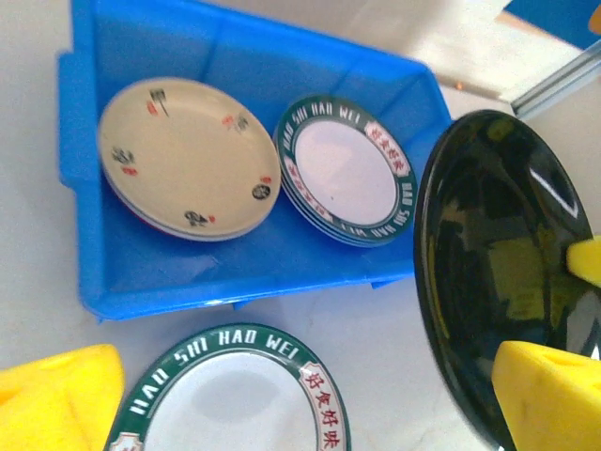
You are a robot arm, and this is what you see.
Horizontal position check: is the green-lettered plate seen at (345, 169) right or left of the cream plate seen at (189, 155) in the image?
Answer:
right
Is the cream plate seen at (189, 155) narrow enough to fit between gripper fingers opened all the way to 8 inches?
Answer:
yes
